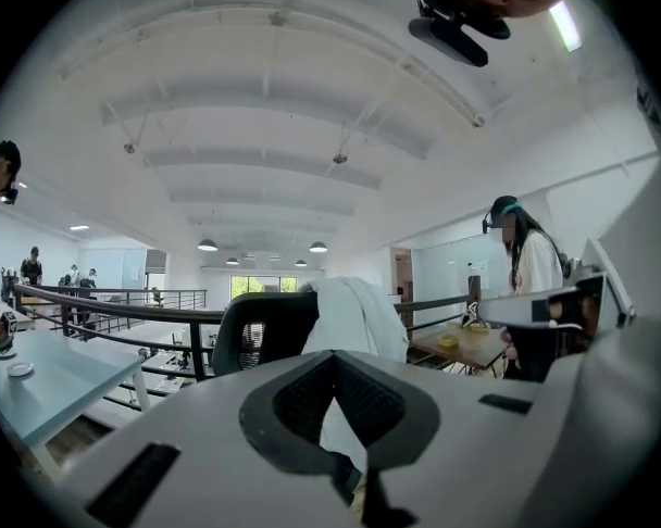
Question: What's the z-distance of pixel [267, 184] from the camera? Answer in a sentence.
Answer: Seen from the camera, pixel [267, 184] lies at a depth of 3789 mm.

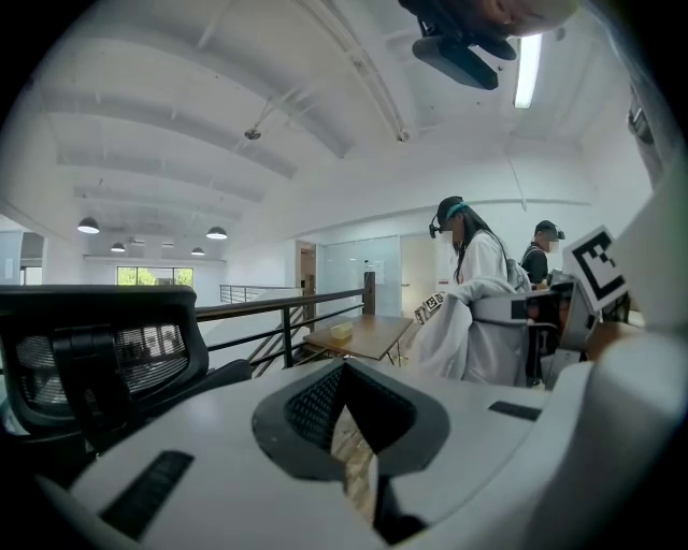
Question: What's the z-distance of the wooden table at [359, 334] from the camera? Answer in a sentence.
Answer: Seen from the camera, the wooden table at [359, 334] lies at a depth of 1333 mm.

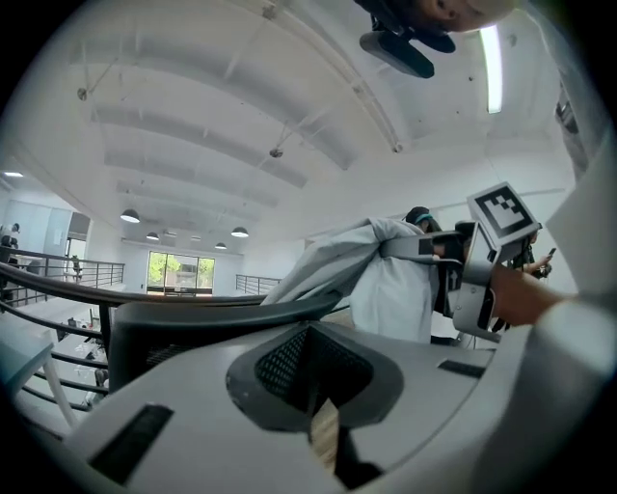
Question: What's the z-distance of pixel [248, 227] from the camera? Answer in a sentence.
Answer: Seen from the camera, pixel [248, 227] lies at a depth of 6084 mm.

